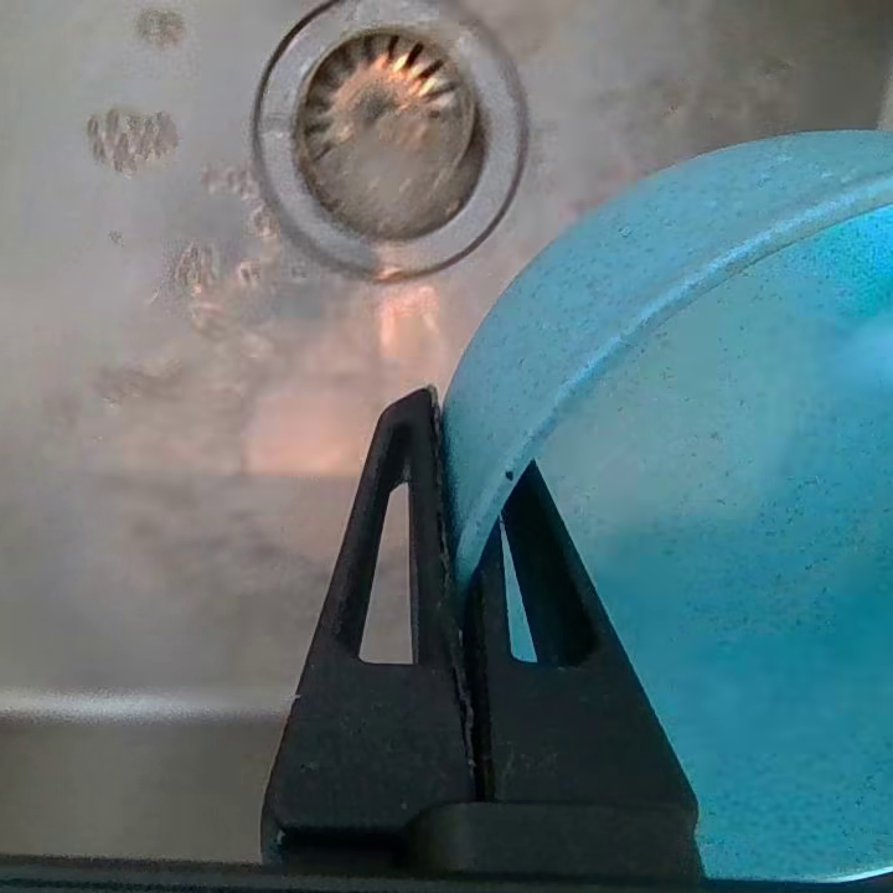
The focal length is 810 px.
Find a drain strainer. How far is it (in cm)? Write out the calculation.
Position in the image: (390, 109)
Edge pixels: (256, 138), (524, 138)
Span in pixels = 524 - 256 = 268 px
Actual span ~ 12.2 cm
Distance from the camera = focal length * actual span / span in pixels = 810 * 12.2 / 268 = 36.9 cm
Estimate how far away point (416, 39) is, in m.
0.348
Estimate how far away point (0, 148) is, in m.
0.324
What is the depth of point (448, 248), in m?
0.378
